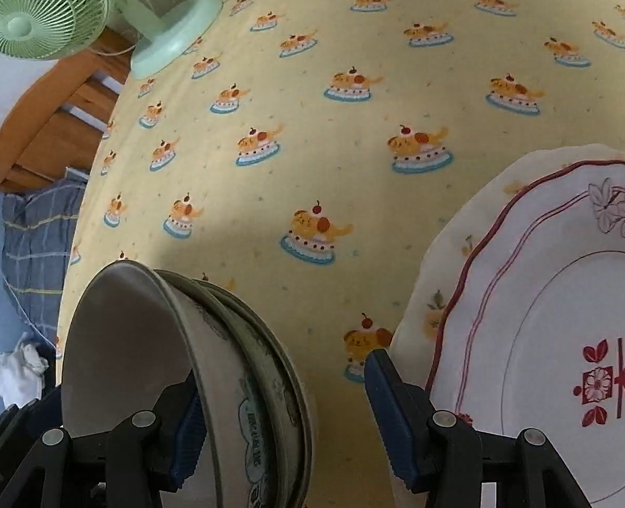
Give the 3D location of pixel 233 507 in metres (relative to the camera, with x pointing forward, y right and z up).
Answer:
(0.057, -0.018, -0.060)

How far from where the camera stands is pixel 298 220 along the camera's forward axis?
19.5 cm

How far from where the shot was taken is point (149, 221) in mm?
257

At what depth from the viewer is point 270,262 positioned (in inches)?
7.69

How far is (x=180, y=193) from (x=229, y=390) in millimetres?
214

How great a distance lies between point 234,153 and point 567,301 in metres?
0.23

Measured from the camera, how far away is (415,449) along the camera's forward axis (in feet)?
0.22

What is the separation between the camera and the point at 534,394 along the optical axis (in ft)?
0.33

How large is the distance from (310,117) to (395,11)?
5.47 inches

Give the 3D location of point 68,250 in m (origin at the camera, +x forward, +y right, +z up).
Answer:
(0.712, -0.682, 0.022)

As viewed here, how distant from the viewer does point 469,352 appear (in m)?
0.10

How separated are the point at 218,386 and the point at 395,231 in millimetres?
128

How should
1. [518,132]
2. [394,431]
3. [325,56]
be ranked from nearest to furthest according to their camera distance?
[394,431]
[518,132]
[325,56]

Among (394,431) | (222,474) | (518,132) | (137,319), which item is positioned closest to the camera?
(222,474)

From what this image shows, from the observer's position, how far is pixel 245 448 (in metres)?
0.07

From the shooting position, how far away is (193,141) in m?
0.26

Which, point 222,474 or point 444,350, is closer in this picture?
point 222,474

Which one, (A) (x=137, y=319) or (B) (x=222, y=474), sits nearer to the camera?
(B) (x=222, y=474)

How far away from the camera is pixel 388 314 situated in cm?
15.9

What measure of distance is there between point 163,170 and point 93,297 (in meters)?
0.19

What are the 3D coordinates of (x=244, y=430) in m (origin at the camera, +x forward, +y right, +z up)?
(0.071, -0.017, -0.044)

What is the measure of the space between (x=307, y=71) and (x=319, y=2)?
0.12 meters

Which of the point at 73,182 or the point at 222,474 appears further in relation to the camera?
the point at 73,182
